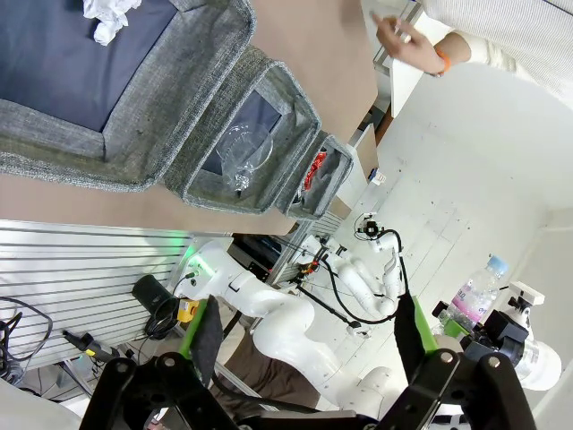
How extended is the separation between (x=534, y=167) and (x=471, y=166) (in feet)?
2.624

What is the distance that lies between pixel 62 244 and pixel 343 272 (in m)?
1.715

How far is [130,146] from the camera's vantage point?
1.094ft

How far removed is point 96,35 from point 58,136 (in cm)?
10.8

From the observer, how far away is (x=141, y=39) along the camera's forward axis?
0.278 m

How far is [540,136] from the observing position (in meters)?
2.000

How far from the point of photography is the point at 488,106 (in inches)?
88.71

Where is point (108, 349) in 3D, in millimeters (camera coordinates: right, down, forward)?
(-528, 377, 788)

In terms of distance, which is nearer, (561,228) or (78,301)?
(78,301)

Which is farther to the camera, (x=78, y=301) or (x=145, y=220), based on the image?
(x=78, y=301)

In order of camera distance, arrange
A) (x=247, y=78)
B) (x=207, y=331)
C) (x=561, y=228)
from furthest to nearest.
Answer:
(x=561, y=228) → (x=247, y=78) → (x=207, y=331)

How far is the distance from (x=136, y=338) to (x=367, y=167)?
2.109 meters

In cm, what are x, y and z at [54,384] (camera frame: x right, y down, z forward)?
(-62.2, 43.2, 60.9)

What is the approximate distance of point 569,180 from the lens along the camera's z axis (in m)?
2.066

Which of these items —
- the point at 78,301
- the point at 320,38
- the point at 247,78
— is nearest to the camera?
the point at 247,78

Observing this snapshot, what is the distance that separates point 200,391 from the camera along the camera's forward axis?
82mm

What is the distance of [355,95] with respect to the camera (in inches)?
35.17

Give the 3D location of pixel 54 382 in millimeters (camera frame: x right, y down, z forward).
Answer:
(-620, 424, 610)

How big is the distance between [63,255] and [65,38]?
44.7cm

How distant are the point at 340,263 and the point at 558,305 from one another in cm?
205.2

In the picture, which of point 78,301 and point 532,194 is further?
point 532,194

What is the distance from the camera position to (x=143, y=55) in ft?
0.963

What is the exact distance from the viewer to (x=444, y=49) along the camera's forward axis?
1.912 feet
